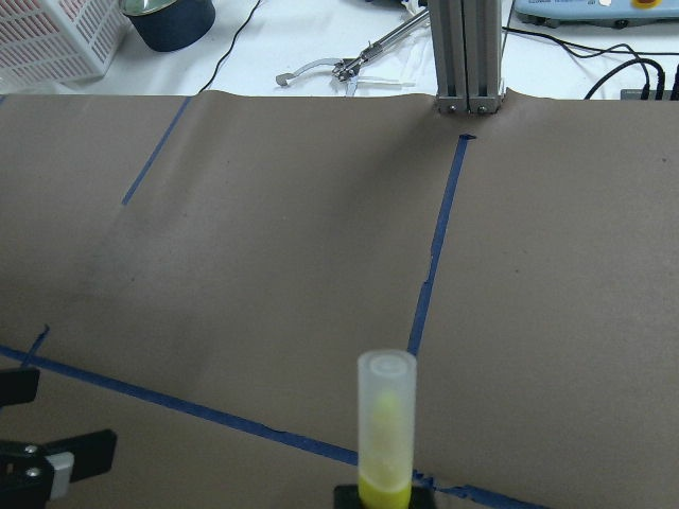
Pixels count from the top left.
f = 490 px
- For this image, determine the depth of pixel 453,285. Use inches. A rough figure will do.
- 17 inches
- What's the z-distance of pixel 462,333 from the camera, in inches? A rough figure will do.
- 16 inches
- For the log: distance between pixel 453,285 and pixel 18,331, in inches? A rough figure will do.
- 19 inches
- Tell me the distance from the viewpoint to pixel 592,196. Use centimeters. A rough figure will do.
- 45 centimeters
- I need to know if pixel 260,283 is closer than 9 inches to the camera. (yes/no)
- no
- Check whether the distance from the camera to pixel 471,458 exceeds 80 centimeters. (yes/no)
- no
